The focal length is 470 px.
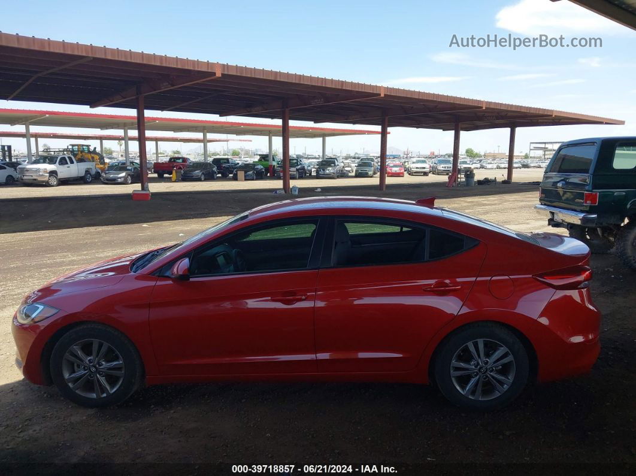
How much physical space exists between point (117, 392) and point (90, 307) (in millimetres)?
702

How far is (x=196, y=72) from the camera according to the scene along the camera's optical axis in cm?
1720

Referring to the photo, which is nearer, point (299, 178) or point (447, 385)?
point (447, 385)

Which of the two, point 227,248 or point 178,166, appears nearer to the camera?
point 227,248

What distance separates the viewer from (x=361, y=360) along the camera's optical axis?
11.5 feet

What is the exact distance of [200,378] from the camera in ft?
11.9

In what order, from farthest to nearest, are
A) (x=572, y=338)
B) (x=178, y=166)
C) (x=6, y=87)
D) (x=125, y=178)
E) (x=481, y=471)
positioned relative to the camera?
(x=178, y=166)
(x=125, y=178)
(x=6, y=87)
(x=572, y=338)
(x=481, y=471)

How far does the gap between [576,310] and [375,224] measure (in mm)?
1616

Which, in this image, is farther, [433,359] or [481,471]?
[433,359]

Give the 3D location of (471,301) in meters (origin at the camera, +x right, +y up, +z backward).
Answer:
(1.10, -0.46, -3.38)

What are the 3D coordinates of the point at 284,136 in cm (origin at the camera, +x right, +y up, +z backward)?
(-186, 558, -2569)

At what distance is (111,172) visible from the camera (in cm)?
3209

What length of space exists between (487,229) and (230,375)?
2293 millimetres

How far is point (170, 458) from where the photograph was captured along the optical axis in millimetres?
3064

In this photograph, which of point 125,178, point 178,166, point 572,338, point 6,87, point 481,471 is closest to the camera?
point 481,471

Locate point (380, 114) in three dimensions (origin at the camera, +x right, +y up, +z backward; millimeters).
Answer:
(4078, 8078, -30516)

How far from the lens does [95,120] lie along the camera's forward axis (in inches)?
1539

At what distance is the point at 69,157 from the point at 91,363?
3202 centimetres

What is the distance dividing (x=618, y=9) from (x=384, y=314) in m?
7.74

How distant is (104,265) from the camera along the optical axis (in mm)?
4188

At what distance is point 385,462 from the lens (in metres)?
3.00

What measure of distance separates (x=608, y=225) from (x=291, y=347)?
6528 mm

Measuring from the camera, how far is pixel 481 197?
23.2m
